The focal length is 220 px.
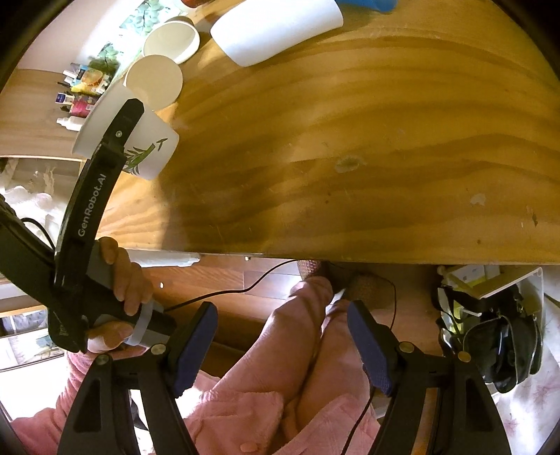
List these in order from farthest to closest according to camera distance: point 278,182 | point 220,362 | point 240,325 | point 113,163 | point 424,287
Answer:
1. point 240,325
2. point 220,362
3. point 424,287
4. point 278,182
5. point 113,163

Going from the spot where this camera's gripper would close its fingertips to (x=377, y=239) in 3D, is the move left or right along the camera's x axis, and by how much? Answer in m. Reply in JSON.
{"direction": "right", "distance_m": 0.053}

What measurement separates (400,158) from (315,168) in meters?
0.053

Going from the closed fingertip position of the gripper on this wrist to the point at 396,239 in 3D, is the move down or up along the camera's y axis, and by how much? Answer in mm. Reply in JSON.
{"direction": "up", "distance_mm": 41}

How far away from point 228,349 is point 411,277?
0.951 m

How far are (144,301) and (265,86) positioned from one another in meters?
0.197

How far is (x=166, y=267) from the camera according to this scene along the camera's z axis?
128.5 centimetres

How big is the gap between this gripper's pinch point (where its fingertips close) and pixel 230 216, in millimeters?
76

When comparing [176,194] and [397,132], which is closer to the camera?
[397,132]

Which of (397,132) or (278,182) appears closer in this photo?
(397,132)

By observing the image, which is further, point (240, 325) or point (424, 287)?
point (240, 325)

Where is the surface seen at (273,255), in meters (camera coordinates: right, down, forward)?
(-0.007, 0.005, 0.144)

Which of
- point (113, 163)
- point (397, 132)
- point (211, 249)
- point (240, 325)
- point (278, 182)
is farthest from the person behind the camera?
point (240, 325)

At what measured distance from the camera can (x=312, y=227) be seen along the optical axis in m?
0.131

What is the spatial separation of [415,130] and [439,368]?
12.8 centimetres

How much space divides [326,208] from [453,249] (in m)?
0.082

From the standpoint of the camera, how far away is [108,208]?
26.1 cm

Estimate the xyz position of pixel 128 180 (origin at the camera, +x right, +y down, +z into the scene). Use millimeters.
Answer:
(-209, -91, 226)

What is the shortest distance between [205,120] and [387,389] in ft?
0.743

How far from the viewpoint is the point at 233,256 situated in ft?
3.451

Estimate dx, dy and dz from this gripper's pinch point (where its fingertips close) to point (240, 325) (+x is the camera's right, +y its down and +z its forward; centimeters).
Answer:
(-22.6, 37.3, 93.7)

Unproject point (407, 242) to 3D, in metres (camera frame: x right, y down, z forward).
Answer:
(0.070, -0.003, 0.108)

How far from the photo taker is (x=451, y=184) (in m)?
0.093

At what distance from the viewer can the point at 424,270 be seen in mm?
710

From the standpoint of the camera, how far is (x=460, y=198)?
0.300ft

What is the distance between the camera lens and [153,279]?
137.1 cm

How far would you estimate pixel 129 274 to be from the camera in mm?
132
